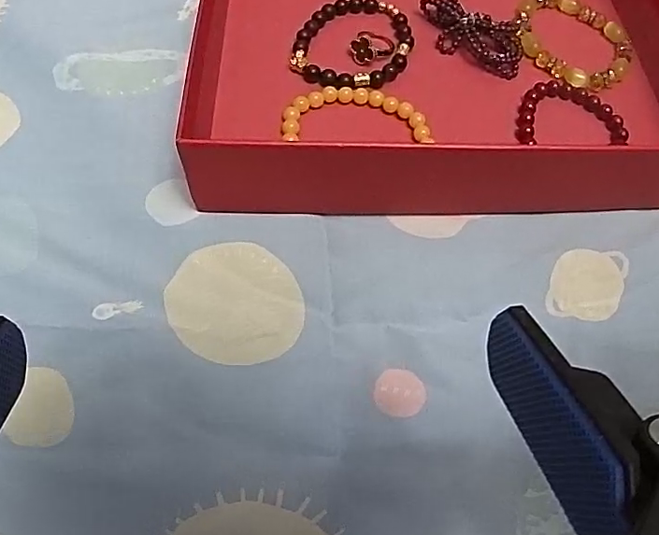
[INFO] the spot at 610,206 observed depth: 236 mm
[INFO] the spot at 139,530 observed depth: 183 mm
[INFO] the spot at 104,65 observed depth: 263 mm
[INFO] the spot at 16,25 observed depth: 274 mm
